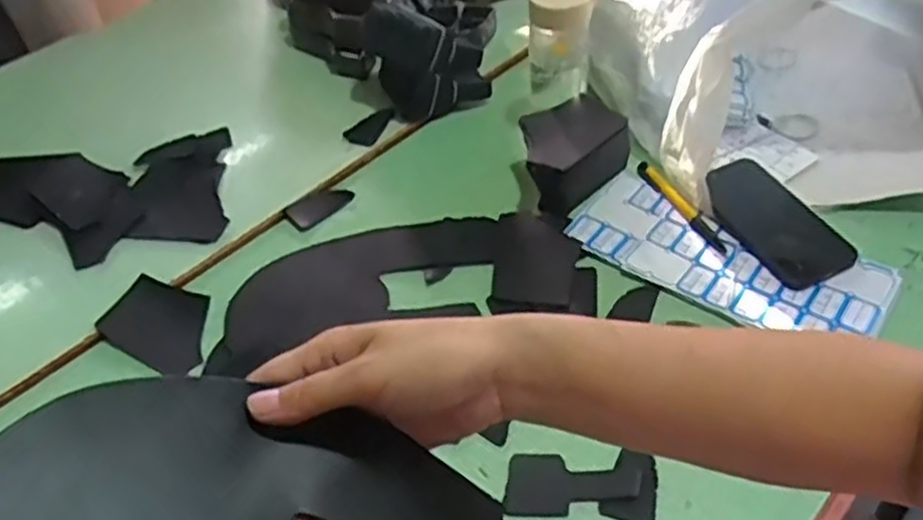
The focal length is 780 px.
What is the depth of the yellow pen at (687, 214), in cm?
73.2
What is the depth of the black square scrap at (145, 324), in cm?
67.5
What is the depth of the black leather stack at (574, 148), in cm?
75.1
